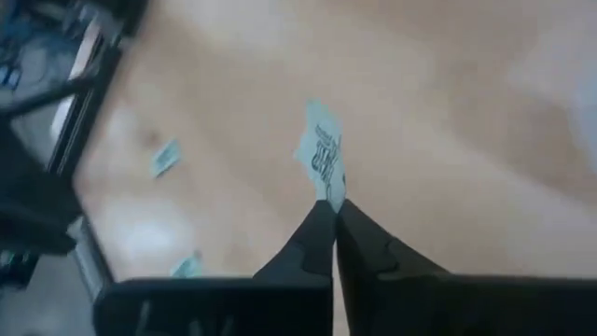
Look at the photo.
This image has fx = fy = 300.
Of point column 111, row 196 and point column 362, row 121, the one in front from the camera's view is point column 362, row 121.
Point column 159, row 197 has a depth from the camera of 0.399 m.
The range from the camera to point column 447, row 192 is 0.208 m.
